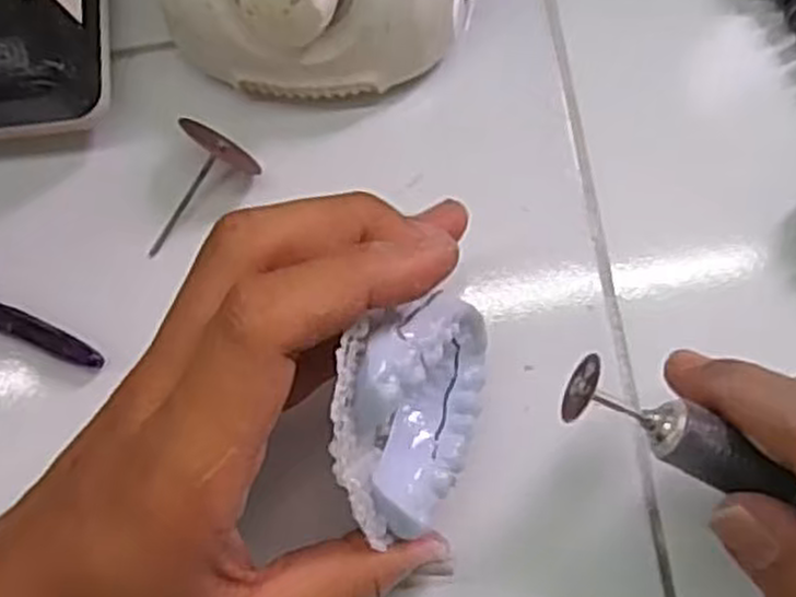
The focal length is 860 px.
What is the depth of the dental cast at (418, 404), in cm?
23.7
